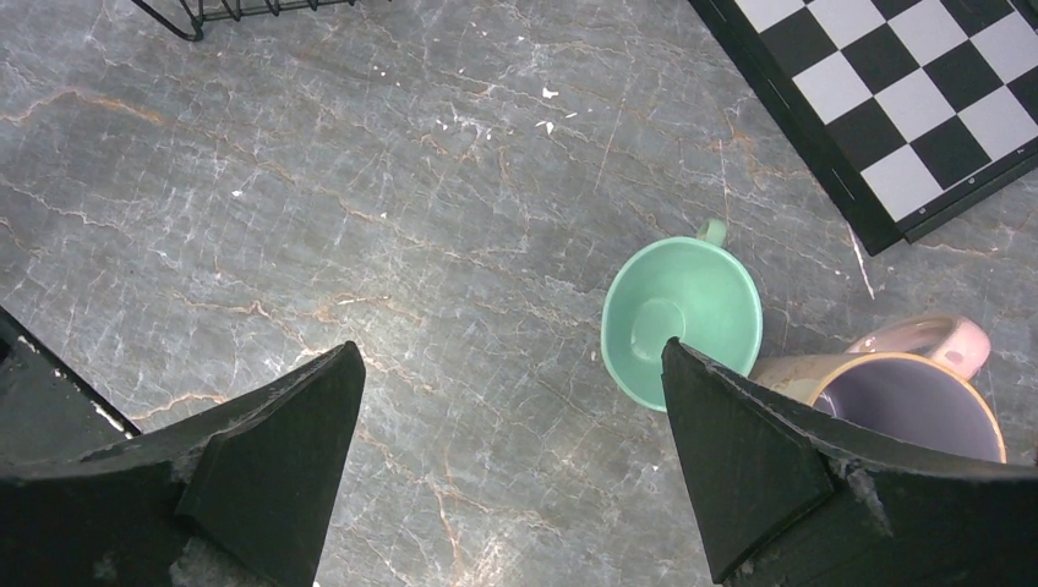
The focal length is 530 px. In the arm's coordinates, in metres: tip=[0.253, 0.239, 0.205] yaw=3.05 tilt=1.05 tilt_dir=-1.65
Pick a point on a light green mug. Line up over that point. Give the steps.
Light green mug: at (682, 290)
Spot straight below the gripper: (522, 370)
Offset right in the picture ≈ 0.100 m
Offset up in the picture ≈ 0.048 m
Picture right, in the arm's axes = (cos(yaw), sin(yaw)) = (cos(3.05), sin(3.05)) = (-0.996, 0.091)
Picture up, in the arm's axes = (-sin(yaw), cos(yaw)) = (-0.091, -0.996)
Move = offset right · picture right + offset up · picture up = 0.100 · (-0.996, 0.091) + 0.048 · (-0.091, -0.996) = (-0.104, -0.039) m
Goal = tip + move = (0.253, 0.239) + (-0.104, -0.039) = (0.149, 0.200) m
Distance to move = √((-0.104)² + (-0.039)²) = 0.111 m
Lined up before the move (within 0.02 m)? 0.111 ≥ 0.02, so no
